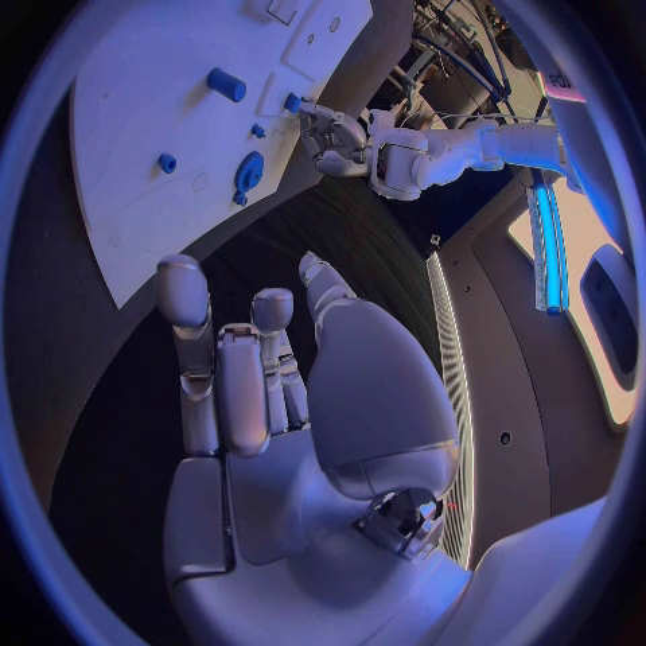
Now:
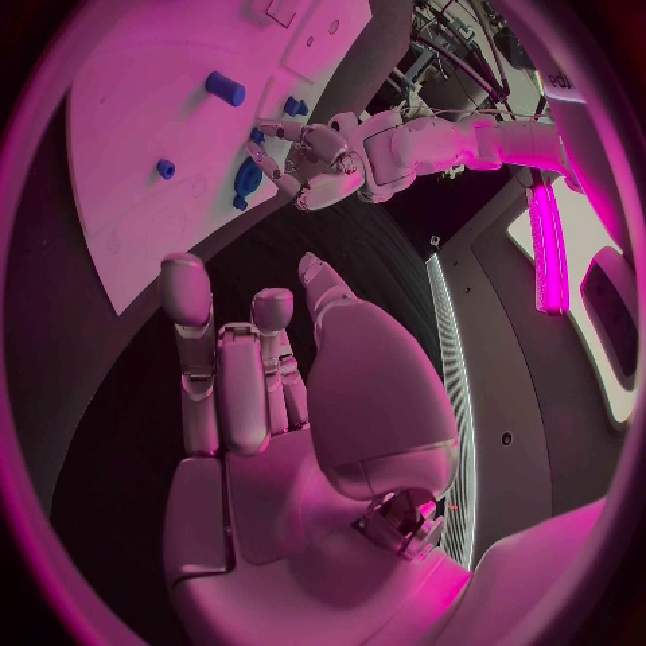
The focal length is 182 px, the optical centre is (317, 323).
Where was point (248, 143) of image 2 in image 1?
[248, 139]
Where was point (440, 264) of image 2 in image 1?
[440, 263]
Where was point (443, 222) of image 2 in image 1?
[443, 221]
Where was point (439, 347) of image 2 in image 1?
[438, 347]
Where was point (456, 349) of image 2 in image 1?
[456, 349]
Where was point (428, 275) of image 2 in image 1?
[428, 273]
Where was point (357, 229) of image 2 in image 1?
[357, 227]
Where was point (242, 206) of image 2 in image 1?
[243, 202]
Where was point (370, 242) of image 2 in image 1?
[370, 240]
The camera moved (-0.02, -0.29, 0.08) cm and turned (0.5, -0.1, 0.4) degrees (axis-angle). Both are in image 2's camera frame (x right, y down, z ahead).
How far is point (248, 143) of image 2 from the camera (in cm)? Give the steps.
Match in image 1: (248, 139)
Lens distortion: too large to triangulate
Estimated depth ≈ 19.5 cm
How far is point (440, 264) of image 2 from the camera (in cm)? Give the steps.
Match in image 1: (440, 263)
Lens distortion: too large to triangulate
Estimated depth ≈ 213.5 cm
